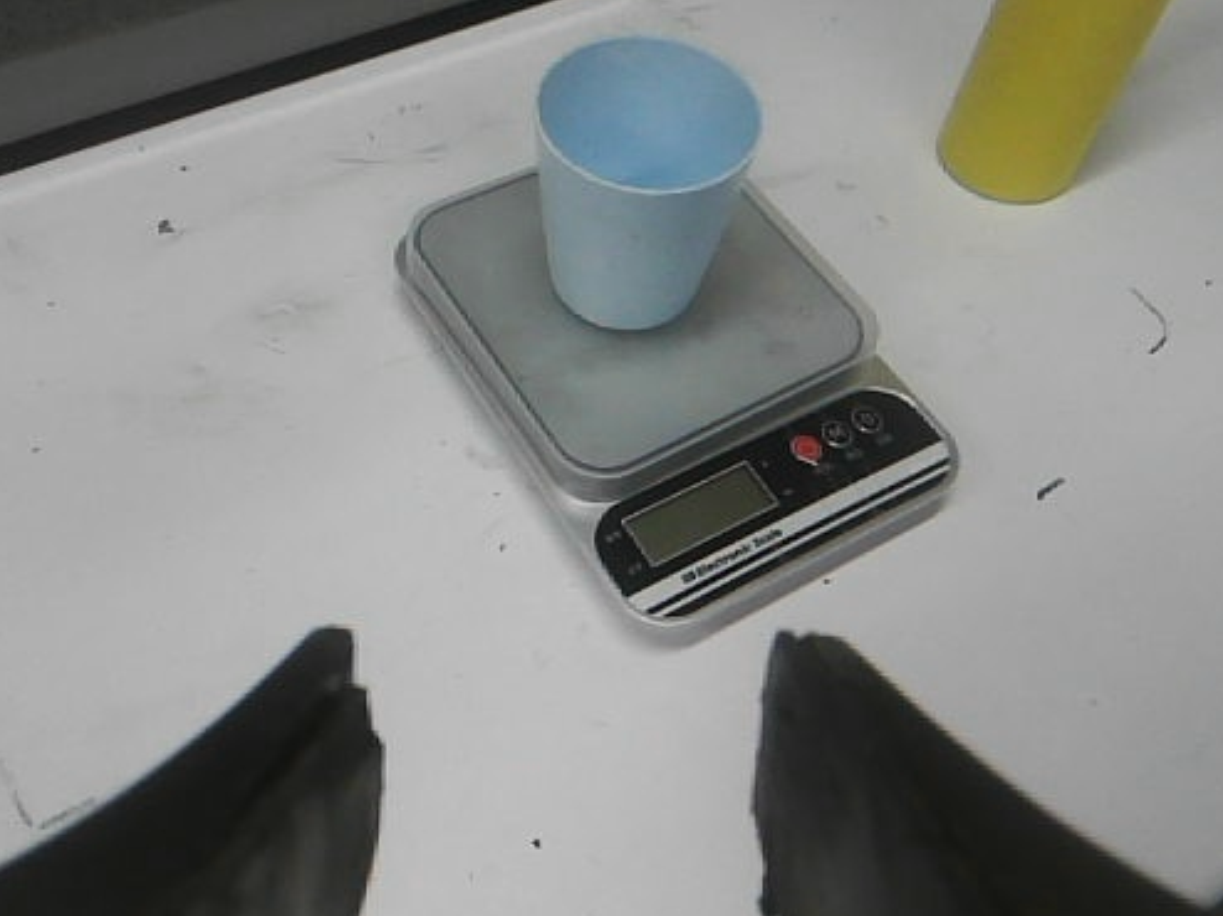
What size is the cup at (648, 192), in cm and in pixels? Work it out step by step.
True size ≈ 9.9 cm
Edge pixels: (648, 38), (648, 328)
Size in the image = 328 − 38 = 290 px
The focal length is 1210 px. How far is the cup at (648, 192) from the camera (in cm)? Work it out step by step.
Distance from the camera = focal length × true size / size in the image = 1210 × 9.9 / 290 = 41.3 cm
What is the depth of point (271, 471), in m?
0.445
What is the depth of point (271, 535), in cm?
43.0
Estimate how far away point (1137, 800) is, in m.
0.398
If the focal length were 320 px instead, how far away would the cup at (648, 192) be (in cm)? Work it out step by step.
Distance from the camera = focal length × true size / size in the image = 320 × 9.9 / 290 = 10.9 cm
